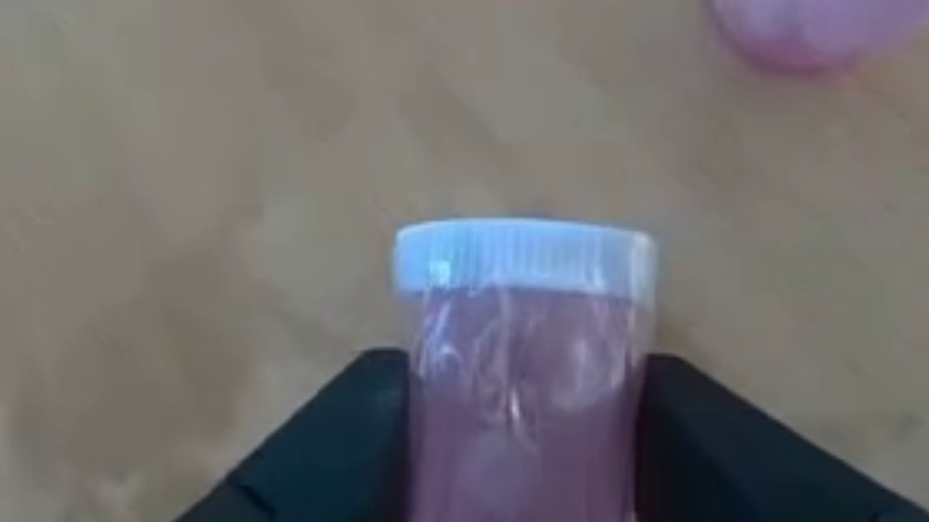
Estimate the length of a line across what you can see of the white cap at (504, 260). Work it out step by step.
Physical size ≈ 2.7 cm
Opposite edges: (394, 253), (654, 271)
Size in the image = √((654 − 394)² + (271 − 253)²) = 261 px
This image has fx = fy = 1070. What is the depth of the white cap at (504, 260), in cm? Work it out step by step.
Distance from the camera = focal length × physical size / size in the image = 1070 × 2.7 / 261 = 11.1 cm
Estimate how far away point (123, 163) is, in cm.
13.5
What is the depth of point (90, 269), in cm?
13.2
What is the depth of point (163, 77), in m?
0.14
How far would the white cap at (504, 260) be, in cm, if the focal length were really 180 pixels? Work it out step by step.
Distance from the camera = focal length × physical size / size in the image = 180 × 2.7 / 261 = 1.9 cm
